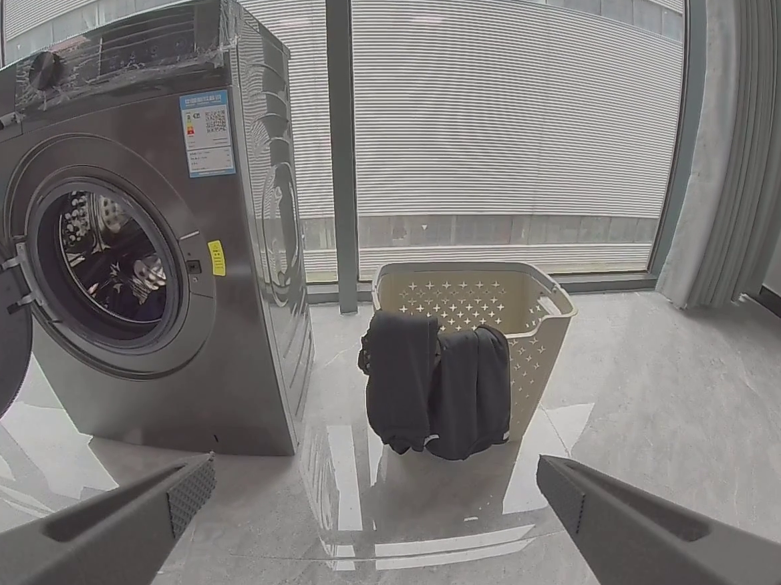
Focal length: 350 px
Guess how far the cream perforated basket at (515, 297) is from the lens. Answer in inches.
approx. 31.2 inches
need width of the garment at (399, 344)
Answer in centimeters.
approx. 10.5 centimeters
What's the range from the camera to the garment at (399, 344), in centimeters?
approx. 54.9 centimeters
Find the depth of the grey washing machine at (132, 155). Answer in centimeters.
approx. 41.7 centimeters
